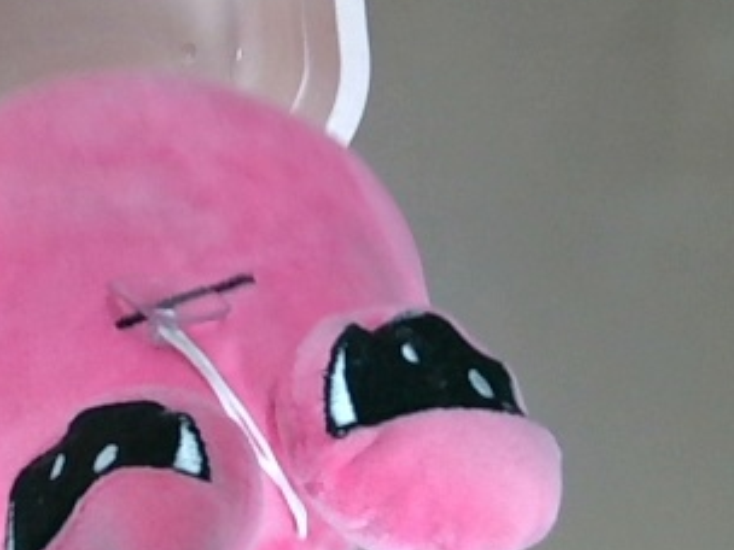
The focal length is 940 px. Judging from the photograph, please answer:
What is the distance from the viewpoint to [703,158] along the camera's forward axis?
1.916 feet

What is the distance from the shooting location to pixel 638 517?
25.13 inches

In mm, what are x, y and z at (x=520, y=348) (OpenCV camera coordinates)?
(90, 45, 585)

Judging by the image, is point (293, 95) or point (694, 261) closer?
point (293, 95)

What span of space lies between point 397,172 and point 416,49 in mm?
68

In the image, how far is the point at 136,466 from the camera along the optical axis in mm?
155

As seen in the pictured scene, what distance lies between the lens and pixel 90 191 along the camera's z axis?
211mm

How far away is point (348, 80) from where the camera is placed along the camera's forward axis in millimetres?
371

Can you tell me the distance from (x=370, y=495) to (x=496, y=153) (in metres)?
0.407

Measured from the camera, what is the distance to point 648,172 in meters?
0.577

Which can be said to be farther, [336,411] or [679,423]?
[679,423]

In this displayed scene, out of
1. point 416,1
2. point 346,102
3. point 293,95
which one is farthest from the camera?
point 416,1

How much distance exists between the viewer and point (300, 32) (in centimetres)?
41.1

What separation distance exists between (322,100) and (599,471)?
1.149 ft

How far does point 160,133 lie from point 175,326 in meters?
0.058

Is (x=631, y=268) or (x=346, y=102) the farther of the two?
(x=631, y=268)

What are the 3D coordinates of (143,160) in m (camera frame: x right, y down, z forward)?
(-0.053, -0.027, 0.219)

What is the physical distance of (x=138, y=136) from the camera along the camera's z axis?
0.223 metres

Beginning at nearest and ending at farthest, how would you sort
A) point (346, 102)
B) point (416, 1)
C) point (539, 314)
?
1. point (346, 102)
2. point (416, 1)
3. point (539, 314)

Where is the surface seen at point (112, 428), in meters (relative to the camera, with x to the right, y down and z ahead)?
(-0.045, 0.027, 0.161)

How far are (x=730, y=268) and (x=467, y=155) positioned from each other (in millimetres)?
186

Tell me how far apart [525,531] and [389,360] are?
3.8 centimetres

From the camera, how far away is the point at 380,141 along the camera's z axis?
1.740 feet
